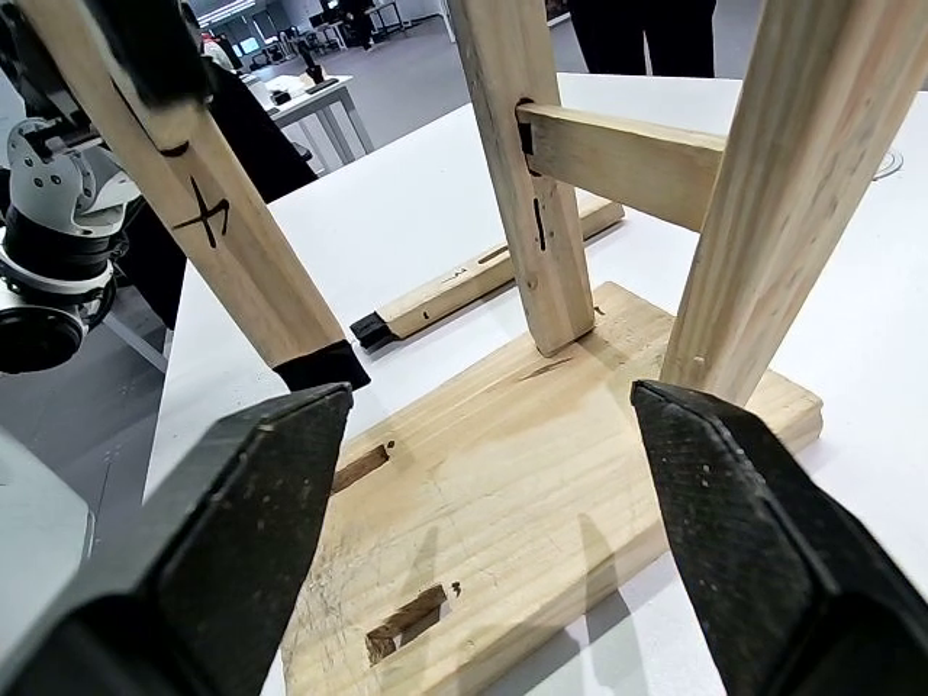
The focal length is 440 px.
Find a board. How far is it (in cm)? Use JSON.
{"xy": [495, 506], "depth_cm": 19.6}
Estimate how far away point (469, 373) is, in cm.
26.4
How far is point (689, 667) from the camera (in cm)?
15.3
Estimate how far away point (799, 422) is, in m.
0.18
